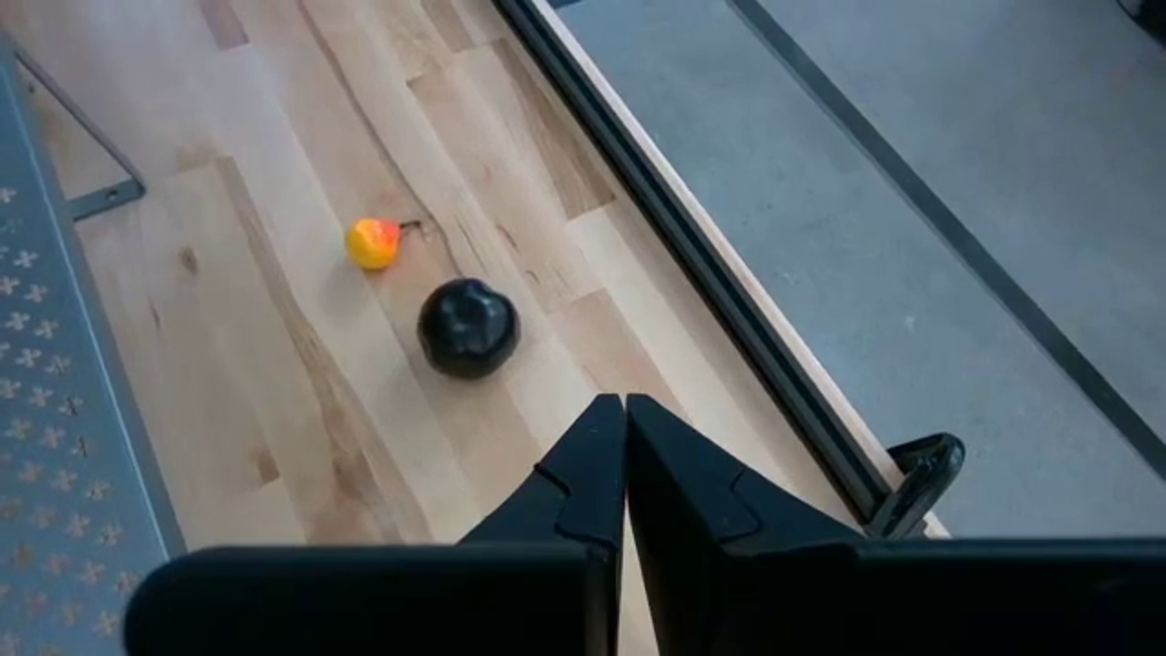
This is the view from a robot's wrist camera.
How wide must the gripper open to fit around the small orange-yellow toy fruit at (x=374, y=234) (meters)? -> 0.030 meters.
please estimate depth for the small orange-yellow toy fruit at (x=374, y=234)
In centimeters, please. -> 35.9 centimeters.
